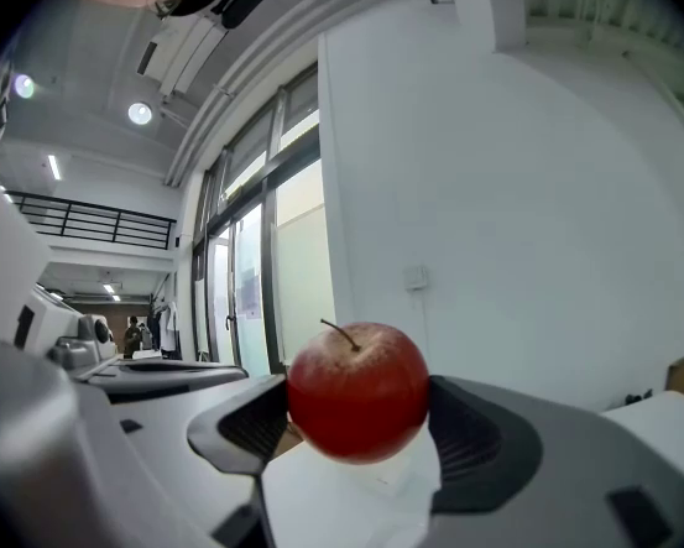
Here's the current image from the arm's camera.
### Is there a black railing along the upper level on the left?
Yes, there is

### Does the camera see the spot at [303, 238] at a greater distance than the spot at [254, 197]?
No

### What's the depth of the spot at [301, 131] in this frame? Answer in a sentence.
I'd estimate 5.6 feet.

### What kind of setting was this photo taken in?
A high-ceilinged indoor workspace

### From where the camera is, is the apple at [358, 392] the more distant one compared to the spot at [392, 274]?
No

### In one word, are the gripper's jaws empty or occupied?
Occupied

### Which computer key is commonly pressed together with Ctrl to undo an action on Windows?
The Z key

### How far apart are the spot at [254, 197] and the apple at [358, 392] in real space, point to point? Tell me briefly.
Estimated: 7.6 feet.

